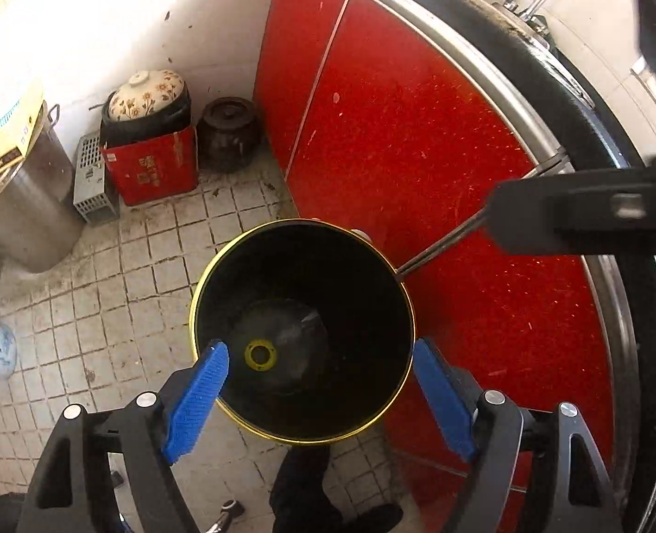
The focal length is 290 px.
<question>Estimate the camera's range to the surface at (102, 178). (in inches)</question>
<answer>approx. 23.1 inches</answer>
<question>Estimate the distance that separates the surface at (440, 298) and the black bin at pixel (362, 286). (in inches)</question>
<answer>approx. 4.2 inches</answer>
<question>What distance separates the surface at (411, 412) from the camera in inches?</question>
<answer>approx. 19.7 inches</answer>
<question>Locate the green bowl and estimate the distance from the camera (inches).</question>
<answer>The camera can't see the green bowl from here.</answer>
